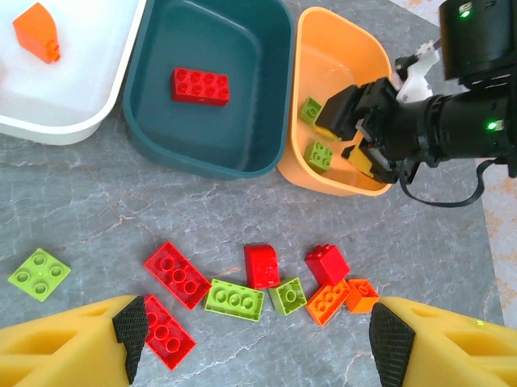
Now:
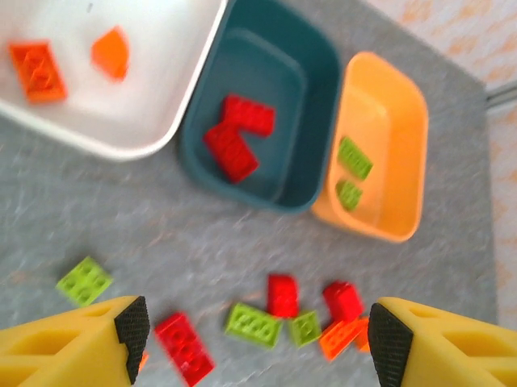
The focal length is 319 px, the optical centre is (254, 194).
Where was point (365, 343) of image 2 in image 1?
[356, 305]
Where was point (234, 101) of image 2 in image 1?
[182, 74]
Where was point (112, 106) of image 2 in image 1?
[50, 90]
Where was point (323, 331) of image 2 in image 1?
[310, 298]
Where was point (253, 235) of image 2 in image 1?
[222, 207]
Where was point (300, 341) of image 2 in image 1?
[287, 310]
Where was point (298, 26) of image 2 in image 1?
out of view
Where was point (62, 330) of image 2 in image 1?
on the gripper
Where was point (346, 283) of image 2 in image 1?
[329, 247]
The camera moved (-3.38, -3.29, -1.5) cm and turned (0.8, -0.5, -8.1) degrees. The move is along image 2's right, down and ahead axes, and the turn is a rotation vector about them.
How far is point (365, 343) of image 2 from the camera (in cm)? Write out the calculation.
Same point in image 1: (356, 305)
Lens distortion: small
Corrected for the turn = (356, 305) rotated by (-0.8, 0.5, 8.1) degrees = (342, 324)
Disparity in x = 342 - 365 = -23 px
Pixels from centre = 342 - 254 = 88 px
Depth = (focal length * move right - pixels from centre * move ahead) / disparity = (319 * (-3.38) - 88 * (-1.5)) / (-23) = (-1078.22 - (-132)) / (-23) = -946.22 / (-23) = 41.1 cm
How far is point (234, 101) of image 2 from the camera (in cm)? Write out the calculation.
Same point in image 1: (182, 74)
Lens distortion: small
Corrected for the turn = (182, 74) rotated by (-0.8, 0.5, 8.1) degrees = (202, 71)
Disparity in x = 202 - 234 = -32 px
Pixels from centre = 202 - 254 = -52 px
Depth = (focal length * move right - pixels from centre * move ahead) / disparity = (319 * (-3.38) - (-52) * (-1.5)) / (-32) = (-1078.22 - 78) / (-32) = -1156.22 / (-32) = 36.1 cm
